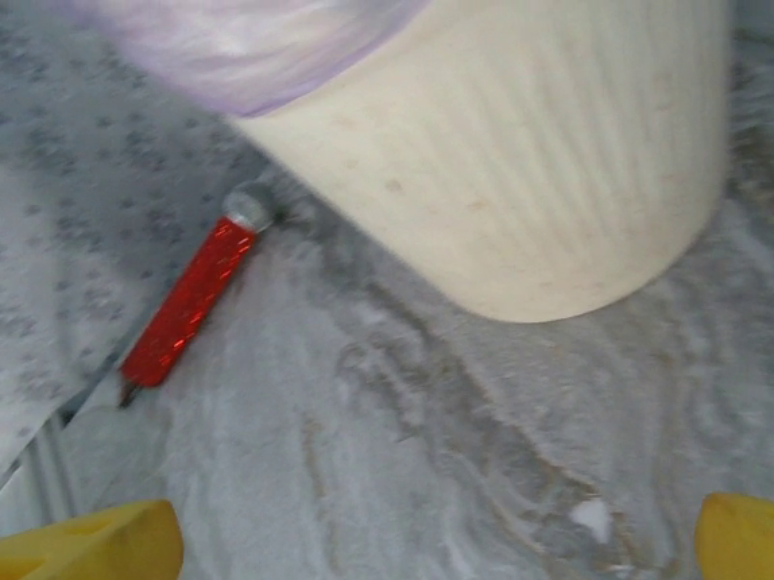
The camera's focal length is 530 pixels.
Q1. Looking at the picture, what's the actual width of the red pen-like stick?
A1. 3.9 centimetres

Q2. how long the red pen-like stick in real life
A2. 24.3 centimetres

